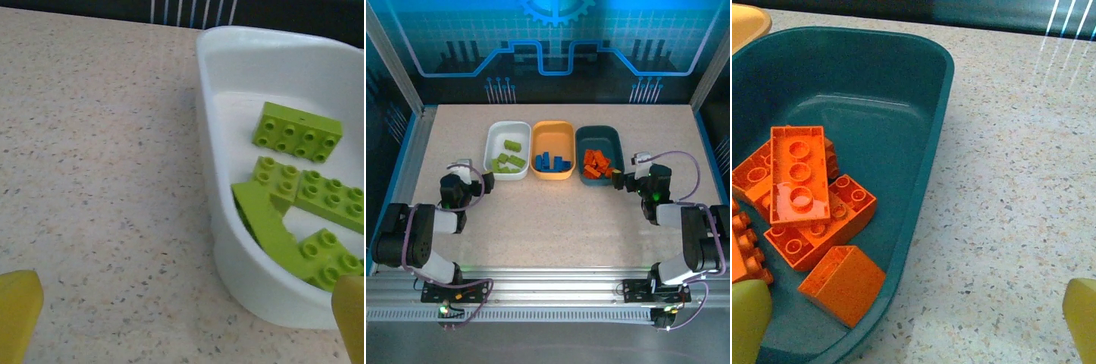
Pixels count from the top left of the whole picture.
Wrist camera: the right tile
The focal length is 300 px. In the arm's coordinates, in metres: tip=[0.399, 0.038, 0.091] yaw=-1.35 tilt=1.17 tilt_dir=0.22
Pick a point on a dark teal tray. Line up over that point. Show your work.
Dark teal tray: at (925, 174)
Where the gripper would land: (914, 352)
Error right in the picture ≈ 0.006 m
Error up in the picture ≈ 0.061 m
Picture right, in the arm's axes = (cos(yaw), sin(yaw)) = (cos(-1.35), sin(-1.35)) = (0.219, -0.976)
Picture up, in the arm's axes = (-sin(yaw), cos(yaw)) = (0.976, 0.219)
Move = error right × picture right + error up × picture up = 0.006 × (0.219, -0.976) + 0.061 × (0.976, 0.219) = (0.061, 0.008) m
Target = tip + move = (0.399, 0.038) + (0.061, 0.008) = (0.460, 0.046) m
Length of the move = √(0.061² + 0.008²) = 0.062 m
Lined up before the move (within 0.02 m)? 0.062 ≥ 0.02, so no
